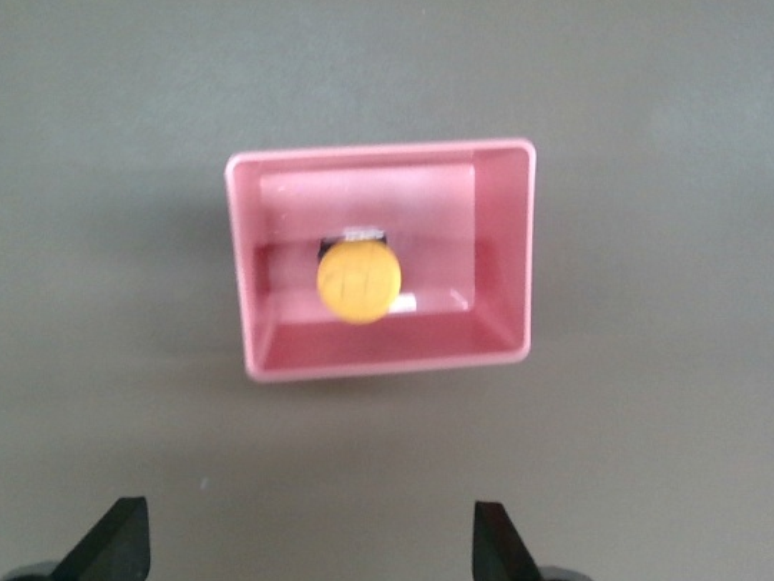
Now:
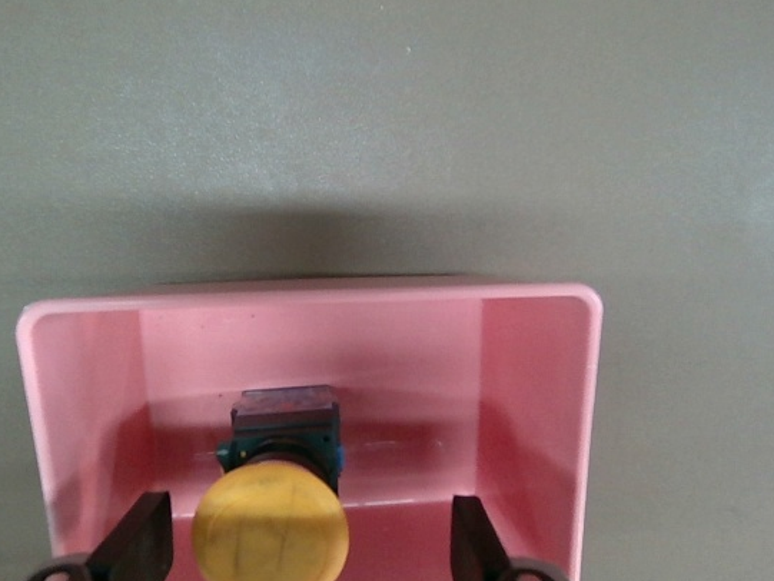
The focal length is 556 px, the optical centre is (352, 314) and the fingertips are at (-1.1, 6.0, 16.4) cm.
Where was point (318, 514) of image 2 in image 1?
[385, 262]
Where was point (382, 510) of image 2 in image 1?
[415, 316]
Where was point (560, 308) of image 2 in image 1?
[512, 157]
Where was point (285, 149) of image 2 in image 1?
[347, 79]
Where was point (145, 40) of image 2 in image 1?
[259, 12]
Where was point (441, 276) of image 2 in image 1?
[446, 140]
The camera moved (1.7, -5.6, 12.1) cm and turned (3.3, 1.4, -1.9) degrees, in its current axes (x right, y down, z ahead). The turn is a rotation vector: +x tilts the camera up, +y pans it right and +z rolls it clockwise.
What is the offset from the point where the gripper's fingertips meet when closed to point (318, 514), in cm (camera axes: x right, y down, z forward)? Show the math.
Match in image 1: (385, 262)
Lens distortion: small
Without the rotation = (385, 262) rotated by (-3.3, -1.4, 1.9) degrees = (372, 295)
Disparity in y = 295 - 514 = -219 px
Pixels from centre = 295 - 314 = -19 px
Depth = (focal length * move down - pixels from centre * move ahead) / disparity = (556 * (-5.6) - (-19) * 12.1) / (-219) = (-3113.6 - (-229.9)) / (-219) = -2883.7 / (-219) = 13.2 cm
Right of the camera = (x - centre x) * depth / focal length = (318 - 352) * 13.2 / 556 = -0.8 cm
Down from the camera = (y - centre y) * depth / focal length = (514 - 314) * 13.2 / 556 = 4.7 cm
Offset = (right, down, depth) - fingertips = (-0.8, 4.7, 13.2) - (-1.1, 6.0, 16.4) = (0.3, -1.3, -3.2) cm
Would closing now pinch that exact spot? maybe
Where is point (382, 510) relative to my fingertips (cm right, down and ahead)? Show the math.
Match in image 1: (415, 316)
Lens distortion: small
Without the rotation = (415, 316) rotated by (-3.3, -1.4, 1.9) degrees = (401, 350)
Disparity in y = 350 - 510 = -160 px
Pixels from centre = 350 - 314 = 36 px
Depth = (focal length * move down - pixels from centre * move ahead) / disparity = (556 * (-5.6) - 36 * 12.1) / (-160) = (-3113.6 - 435.6) / (-160) = -3549.2 / (-160) = 22.2 cm
Right of the camera = (x - centre x) * depth / focal length = (382 - 352) * 22.2 / 556 = 1.2 cm
Down from the camera = (y - centre y) * depth / focal length = (510 - 314) * 22.2 / 556 = 7.8 cm
Offset = (right, down, depth) - fingertips = (1.2, 7.8, 22.2) - (-1.1, 6.0, 16.4) = (2.3, 1.8, 5.8) cm
Would closing now pinch that exact spot? no
